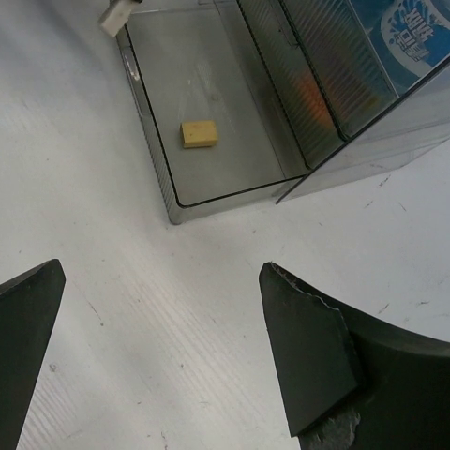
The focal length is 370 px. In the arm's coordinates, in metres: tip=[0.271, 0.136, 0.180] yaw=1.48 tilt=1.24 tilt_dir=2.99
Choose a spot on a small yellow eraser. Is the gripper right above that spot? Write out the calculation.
Small yellow eraser: at (200, 133)
Spot straight below the gripper: (133, 317)
Error right in the picture ~ 0.052 m
Error up in the picture ~ 0.166 m
Picture right, in the arm's axes = (cos(yaw), sin(yaw)) = (cos(1.48), sin(1.48)) = (0.091, 0.996)
Picture up, in the arm's axes = (-sin(yaw), cos(yaw)) = (-0.996, 0.091)
Move = error right * picture right + error up * picture up = 0.052 * (0.091, 0.996) + 0.166 * (-0.996, 0.091) = (-0.161, 0.067) m
New position = tip + move = (0.271, 0.136) + (-0.161, 0.067) = (0.110, 0.203) m
Length of the move = sqrt((-0.161)**2 + 0.067**2) = 0.174 m
Lined up (within 0.02 m)? 0.174 >= 0.02, so no
